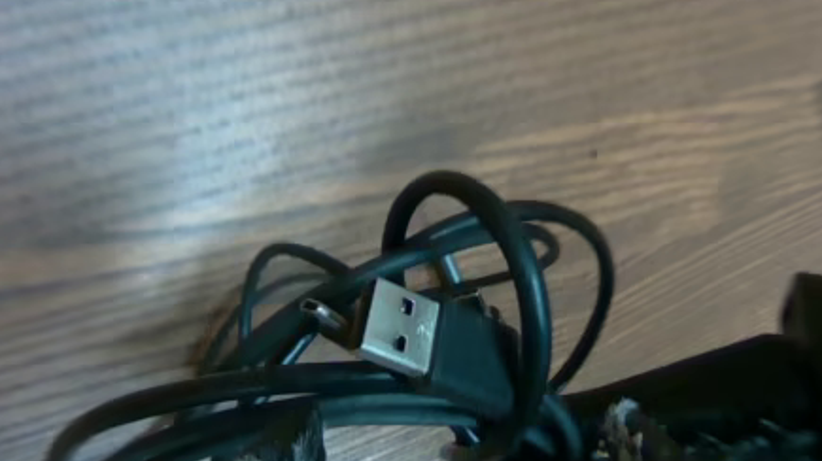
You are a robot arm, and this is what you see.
| the black USB plug at (435, 341) est. width | 1.9 centimetres |
| the black USB plug at (435, 341) len | 3.4 centimetres |
